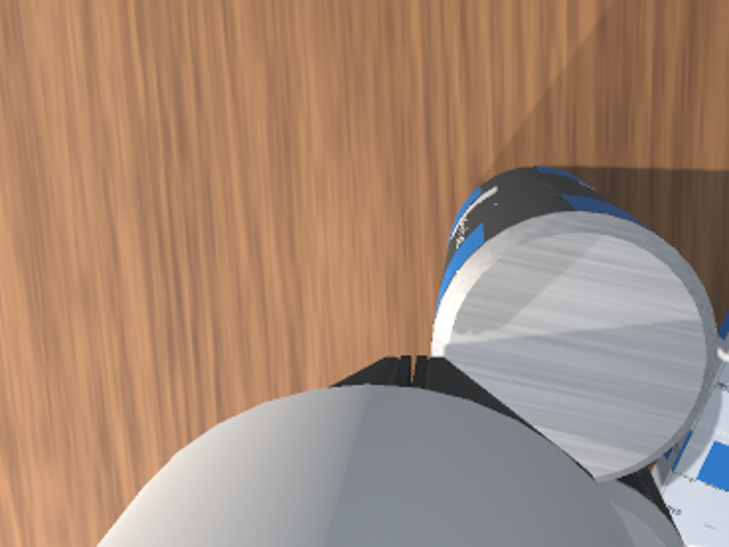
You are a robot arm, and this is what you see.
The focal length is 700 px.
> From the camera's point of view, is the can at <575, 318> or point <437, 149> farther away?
Point <437, 149>
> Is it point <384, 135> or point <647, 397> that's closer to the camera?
Point <647, 397>
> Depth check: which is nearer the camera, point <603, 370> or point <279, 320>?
Point <603, 370>
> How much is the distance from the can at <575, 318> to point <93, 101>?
About 21.5 centimeters
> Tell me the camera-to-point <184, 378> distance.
About 30.8 centimeters
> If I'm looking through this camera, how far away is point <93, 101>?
About 28.6 centimeters
